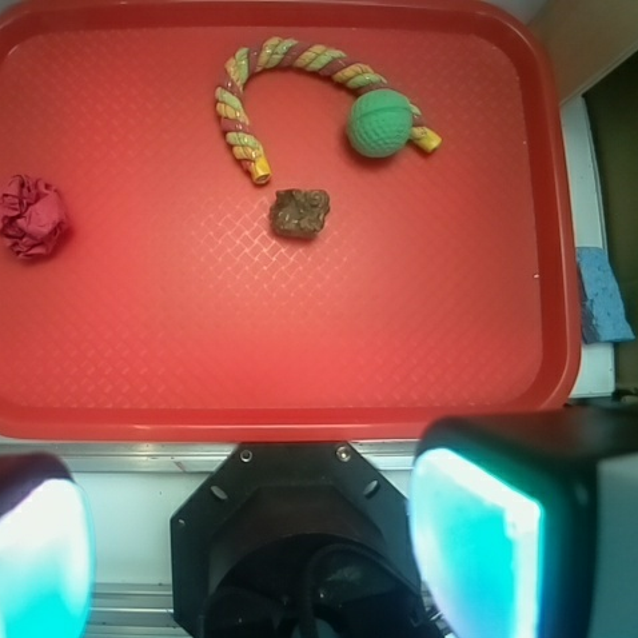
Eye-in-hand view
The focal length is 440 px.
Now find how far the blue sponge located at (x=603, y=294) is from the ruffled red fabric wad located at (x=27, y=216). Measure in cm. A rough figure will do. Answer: I'd say 38 cm.
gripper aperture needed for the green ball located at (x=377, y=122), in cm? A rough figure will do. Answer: 4 cm
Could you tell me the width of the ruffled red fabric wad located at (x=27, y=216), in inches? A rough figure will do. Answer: Looks like 2 in.
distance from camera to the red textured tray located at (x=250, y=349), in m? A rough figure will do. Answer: Its depth is about 0.29 m.
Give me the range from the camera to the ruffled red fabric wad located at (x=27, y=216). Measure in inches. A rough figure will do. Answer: The camera is 10 in from the ruffled red fabric wad located at (x=27, y=216).
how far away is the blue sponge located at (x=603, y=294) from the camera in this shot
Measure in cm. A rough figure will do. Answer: It's 29 cm away.
